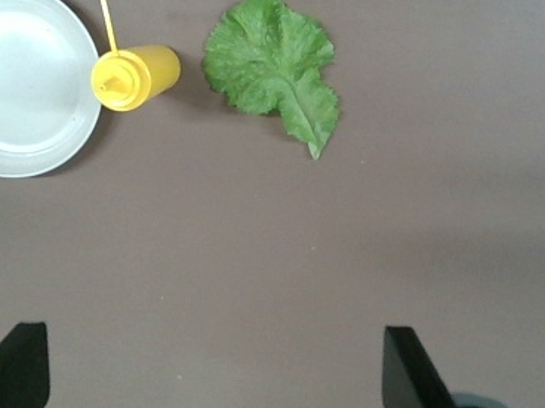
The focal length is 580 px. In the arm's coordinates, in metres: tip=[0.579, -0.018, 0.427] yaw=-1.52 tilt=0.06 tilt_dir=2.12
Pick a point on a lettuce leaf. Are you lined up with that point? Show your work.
Lettuce leaf: at (270, 51)
Where the gripper would land: (266, 128)
Gap right in the image ≈ 0.004 m
Gap up in the image ≈ 0.079 m
Image right, in the arm's axes = (cos(yaw), sin(yaw)) = (cos(-1.52), sin(-1.52)) = (0.051, -0.999)
Image up, in the arm's axes = (-sin(yaw), cos(yaw)) = (0.999, 0.051)
Move = gap right · image right + gap up · image up = 0.004 · (0.051, -0.999) + 0.079 · (0.999, 0.051) = (0.079, 0.000) m
Target = tip + move = (0.579, -0.018) + (0.079, 0.000) = (0.658, -0.018) m
Distance to move = √(0.079² + 0.000²) = 0.079 m
Lined up (within 0.02 m)? 0.079 ≥ 0.02, so no
